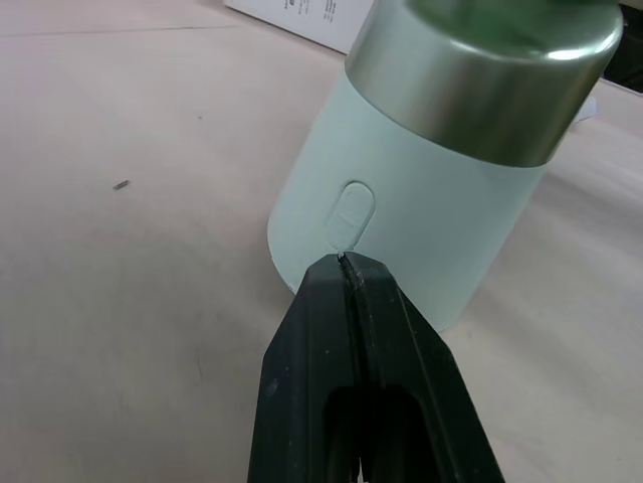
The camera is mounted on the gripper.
please estimate depth for the oval power button at pixel [350, 211]
Use a full sentence.
=> From where the picture was taken, the oval power button at pixel [350, 211] is about 0.104 metres away.
please estimate depth for the spot at [172, 348]
Use a full sentence.
=> From where the picture was taken, the spot at [172, 348] is about 0.106 metres away.
please estimate depth for the spot at [486, 198]
Use a full sentence.
=> From where the picture was taken, the spot at [486, 198] is about 0.099 metres away.
please estimate depth for the spot at [390, 325]
Use a full sentence.
=> From where the picture was taken, the spot at [390, 325] is about 0.066 metres away.
please estimate depth for the spot at [487, 228]
Use a full sentence.
=> From where the picture was taken, the spot at [487, 228] is about 0.105 metres away.
please estimate depth for the spot at [48, 467]
Use a full sentence.
=> From where the picture was taken, the spot at [48, 467] is about 0.079 metres away.
Could you work out the distance between the oval power button at pixel [350, 211] and the spot at [486, 198]? Use a full sentence.
=> In the real scene, the oval power button at pixel [350, 211] and the spot at [486, 198] are separated by 0.035 metres, point to point.
